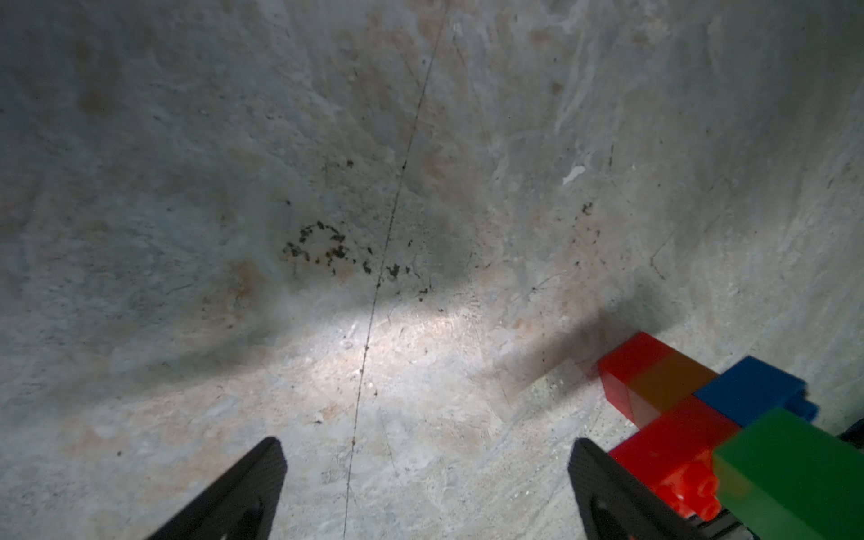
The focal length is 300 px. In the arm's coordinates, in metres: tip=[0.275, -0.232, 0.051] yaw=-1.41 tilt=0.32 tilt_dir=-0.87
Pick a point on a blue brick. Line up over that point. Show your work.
Blue brick: pixel (754, 387)
Going straight down, the gripper lands at: (400, 368)
Offset right in the image ≈ 0.149 m
Offset up in the image ≈ -0.008 m
Image right, in the arm's axes = (cos(yaw), sin(yaw)) = (cos(-1.41), sin(-1.41)) = (0.160, -0.987)
Image up, in the arm's axes = (-sin(yaw), cos(yaw)) = (0.987, 0.160)
Move = offset right · image right + offset up · image up = 0.149 · (0.160, -0.987) + (-0.008) · (0.987, 0.160) = (0.016, -0.148) m
Target = tip + move = (0.275, -0.232) + (0.016, -0.148) = (0.291, -0.380) m
Distance to move = √(0.016² + (-0.148)²) = 0.149 m
Already lined up (within 0.02 m)? 0.149 ≥ 0.02, so no
